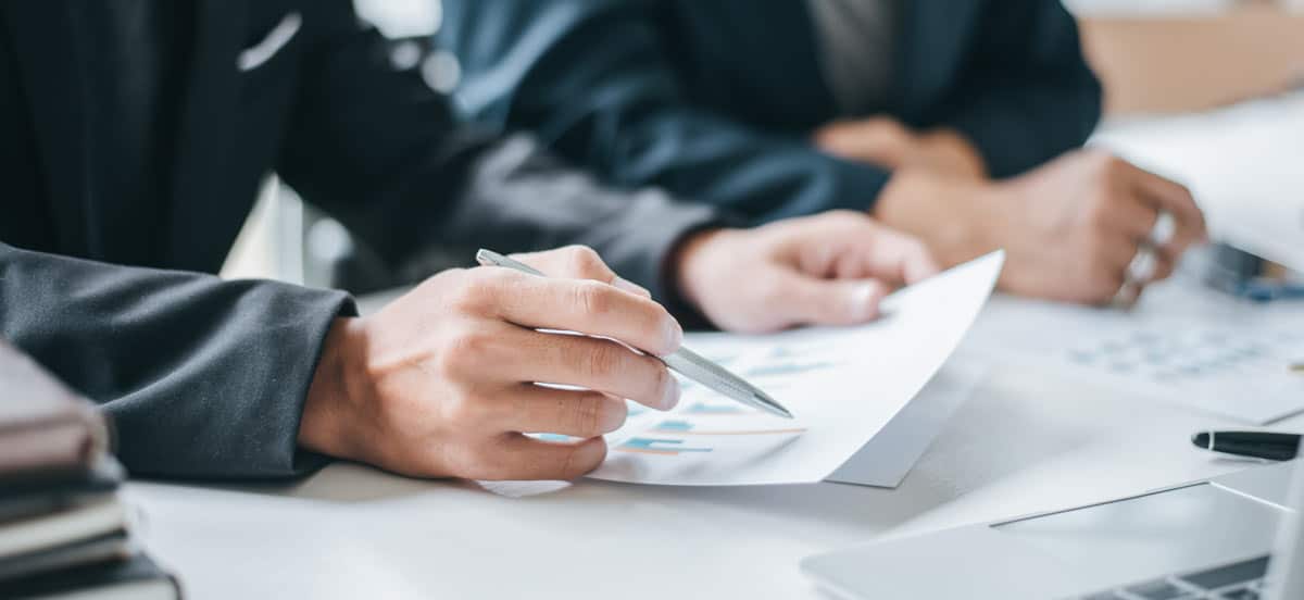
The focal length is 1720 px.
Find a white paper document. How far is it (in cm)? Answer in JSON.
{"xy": [809, 389], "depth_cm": 78.8}
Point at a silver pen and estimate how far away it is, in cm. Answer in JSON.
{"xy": [677, 358], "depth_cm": 70.9}
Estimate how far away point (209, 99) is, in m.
0.96
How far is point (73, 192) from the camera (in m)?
0.89
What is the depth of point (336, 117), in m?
1.11
